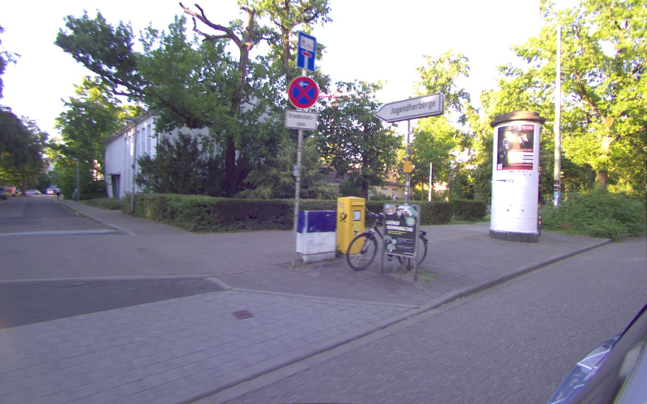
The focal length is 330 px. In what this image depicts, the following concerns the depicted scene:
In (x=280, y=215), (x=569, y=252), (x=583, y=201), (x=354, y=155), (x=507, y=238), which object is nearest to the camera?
(x=569, y=252)

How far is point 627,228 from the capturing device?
1531cm

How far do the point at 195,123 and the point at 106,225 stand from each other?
20.6 ft

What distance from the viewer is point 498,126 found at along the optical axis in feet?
38.3

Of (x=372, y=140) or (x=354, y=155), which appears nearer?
(x=372, y=140)

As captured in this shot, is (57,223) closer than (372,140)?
Yes

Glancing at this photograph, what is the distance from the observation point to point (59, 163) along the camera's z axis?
65.0m

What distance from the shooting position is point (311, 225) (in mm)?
6630

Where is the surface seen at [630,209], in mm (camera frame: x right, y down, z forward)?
(14185, 503, 15247)

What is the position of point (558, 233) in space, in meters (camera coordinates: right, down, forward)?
(9.64, 1.39, 13.47)

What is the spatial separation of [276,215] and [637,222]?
53.8 ft

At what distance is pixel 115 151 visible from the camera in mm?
35420

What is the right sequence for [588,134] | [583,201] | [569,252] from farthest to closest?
[588,134] > [583,201] > [569,252]

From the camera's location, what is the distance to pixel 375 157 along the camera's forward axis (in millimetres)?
25252

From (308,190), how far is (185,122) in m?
6.58

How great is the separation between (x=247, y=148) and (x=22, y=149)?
2666 centimetres

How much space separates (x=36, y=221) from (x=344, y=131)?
60.1ft

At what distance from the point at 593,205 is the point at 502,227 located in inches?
365

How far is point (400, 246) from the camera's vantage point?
5969 millimetres

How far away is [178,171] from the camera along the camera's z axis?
1850 cm

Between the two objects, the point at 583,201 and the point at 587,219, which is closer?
the point at 587,219

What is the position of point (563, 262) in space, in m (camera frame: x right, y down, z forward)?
(5.98, 1.52, 8.20)

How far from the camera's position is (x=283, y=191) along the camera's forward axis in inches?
660
